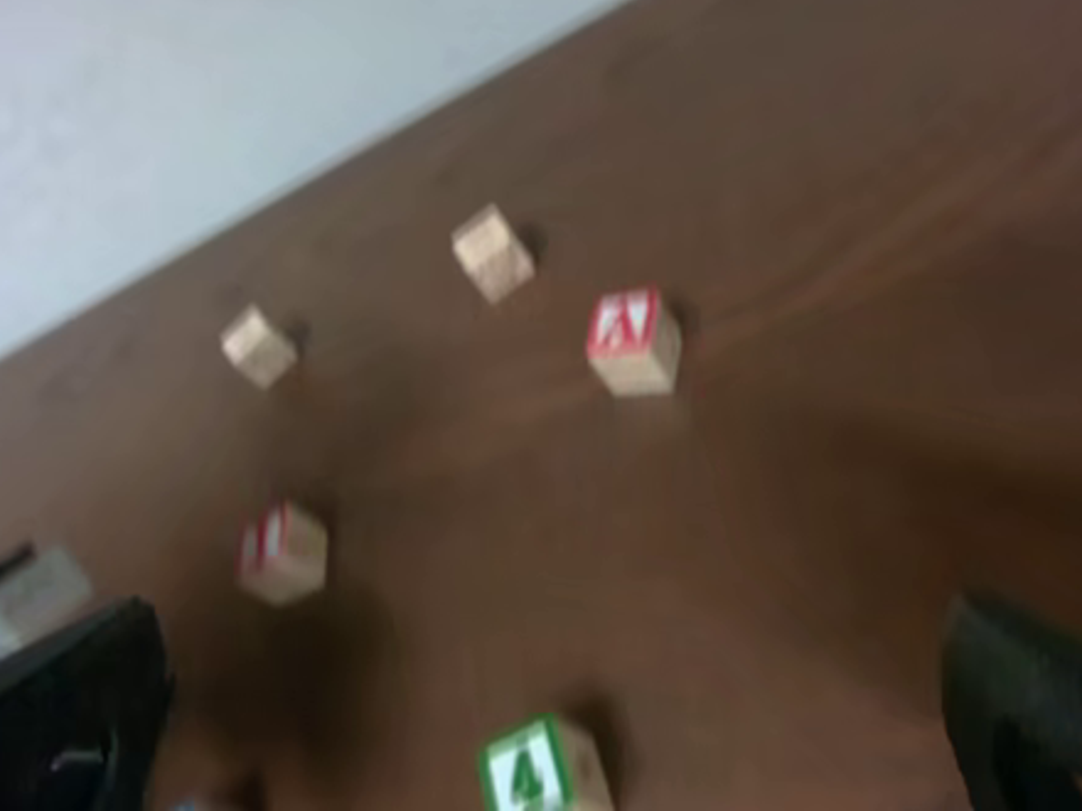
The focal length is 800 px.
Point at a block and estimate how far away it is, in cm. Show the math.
Position in the image: (633, 335)
Endpoints: (634, 291), (634, 394)
Apparent size = 394 - 291 = 103 px
Real size ~ 4.5 cm
Depth = focal length * real size / apparent size = 800 * 4.5 / 103 = 35.0 cm
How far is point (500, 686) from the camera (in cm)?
30.3
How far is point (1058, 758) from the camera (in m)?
0.071
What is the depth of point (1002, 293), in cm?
29.9
